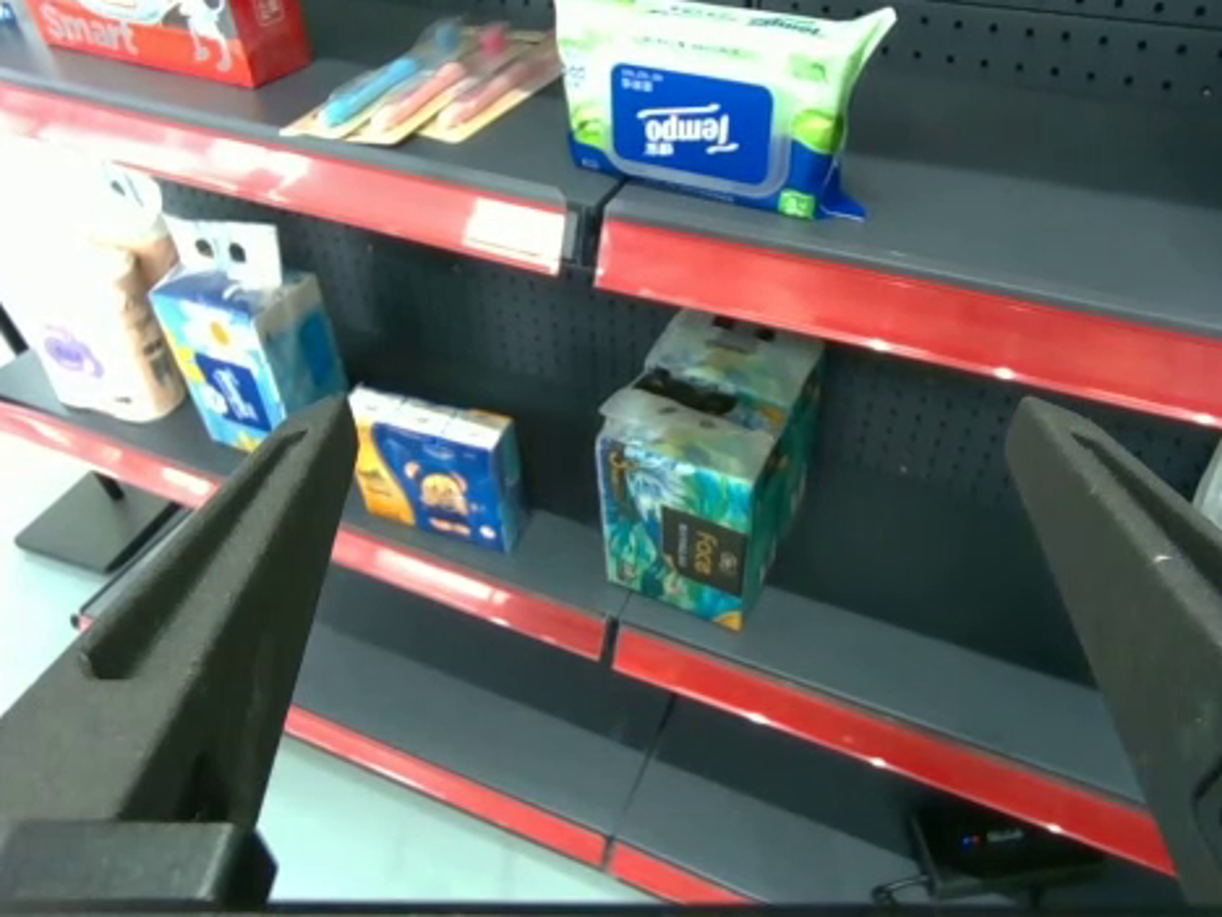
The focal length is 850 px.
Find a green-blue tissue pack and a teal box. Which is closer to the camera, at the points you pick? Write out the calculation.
Green-blue tissue pack: pixel (708, 84), depth ~ 43.7 cm
Teal box: pixel (249, 338), depth ~ 73.8 cm
Depths: 43.7 < 73.8
Closer to the camera: green-blue tissue pack
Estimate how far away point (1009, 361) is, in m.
0.418
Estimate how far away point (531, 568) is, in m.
0.764
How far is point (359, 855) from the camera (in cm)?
95.8
